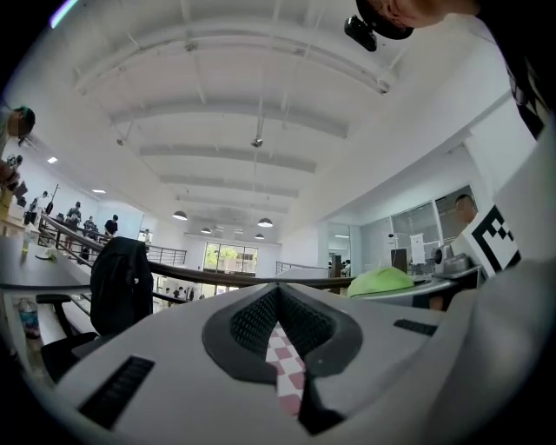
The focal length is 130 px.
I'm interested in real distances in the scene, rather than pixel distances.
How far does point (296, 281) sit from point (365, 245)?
3.695 metres

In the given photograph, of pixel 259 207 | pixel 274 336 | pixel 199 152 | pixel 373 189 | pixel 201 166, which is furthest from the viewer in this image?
pixel 259 207

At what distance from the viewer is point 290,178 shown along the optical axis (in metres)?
3.745

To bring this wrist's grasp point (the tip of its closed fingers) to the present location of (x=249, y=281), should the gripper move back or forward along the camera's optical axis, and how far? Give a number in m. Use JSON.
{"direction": "forward", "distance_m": 0.664}

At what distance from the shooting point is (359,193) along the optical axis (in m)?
1.878

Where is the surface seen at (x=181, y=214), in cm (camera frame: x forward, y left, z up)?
(364.5, 299.8, 20.1)

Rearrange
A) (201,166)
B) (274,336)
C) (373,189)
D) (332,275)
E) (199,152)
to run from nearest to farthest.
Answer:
(274,336) → (373,189) → (332,275) → (199,152) → (201,166)

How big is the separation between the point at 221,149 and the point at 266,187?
1829 mm

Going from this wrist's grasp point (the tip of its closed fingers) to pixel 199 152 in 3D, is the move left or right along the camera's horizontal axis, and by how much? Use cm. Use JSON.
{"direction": "left", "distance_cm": 195.1}

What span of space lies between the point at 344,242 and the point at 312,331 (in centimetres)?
423.4

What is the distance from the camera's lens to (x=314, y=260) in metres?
3.296

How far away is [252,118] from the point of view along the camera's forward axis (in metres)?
1.973

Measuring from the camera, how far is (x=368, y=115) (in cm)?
159.3

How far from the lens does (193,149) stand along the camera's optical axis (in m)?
2.831

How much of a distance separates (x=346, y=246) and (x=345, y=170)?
240.4 cm

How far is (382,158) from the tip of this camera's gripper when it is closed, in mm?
2139

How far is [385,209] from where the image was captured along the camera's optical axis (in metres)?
2.484

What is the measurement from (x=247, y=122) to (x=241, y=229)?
15.197ft

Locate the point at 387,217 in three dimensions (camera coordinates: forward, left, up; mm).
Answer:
(2867, -2975, 75)

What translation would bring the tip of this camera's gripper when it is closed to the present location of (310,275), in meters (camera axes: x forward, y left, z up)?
(2.061, -0.616, -0.930)

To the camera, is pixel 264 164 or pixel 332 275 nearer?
pixel 332 275

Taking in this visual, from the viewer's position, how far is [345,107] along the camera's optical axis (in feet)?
5.260

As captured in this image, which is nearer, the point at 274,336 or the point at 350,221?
the point at 274,336

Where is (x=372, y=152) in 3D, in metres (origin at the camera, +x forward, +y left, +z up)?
(1.578, -1.462, 1.029)

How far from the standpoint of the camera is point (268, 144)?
8.856 ft

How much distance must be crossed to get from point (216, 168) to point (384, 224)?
4.935m

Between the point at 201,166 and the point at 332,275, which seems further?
the point at 201,166
